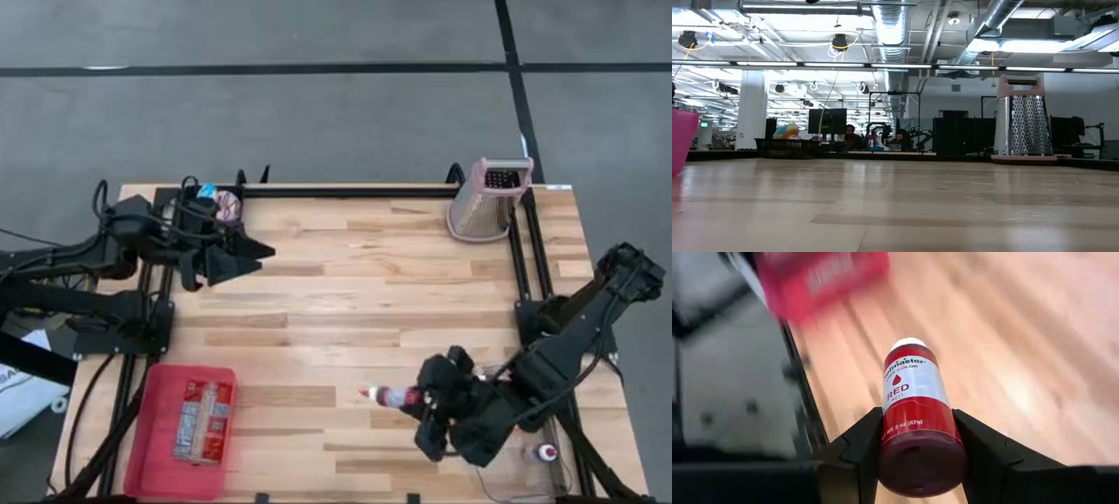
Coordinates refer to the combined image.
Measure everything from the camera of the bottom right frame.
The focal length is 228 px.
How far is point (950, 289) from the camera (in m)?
0.414
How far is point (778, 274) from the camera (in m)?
0.534
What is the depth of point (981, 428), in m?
0.081
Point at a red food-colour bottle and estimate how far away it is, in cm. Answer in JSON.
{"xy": [916, 420], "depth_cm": 8.0}
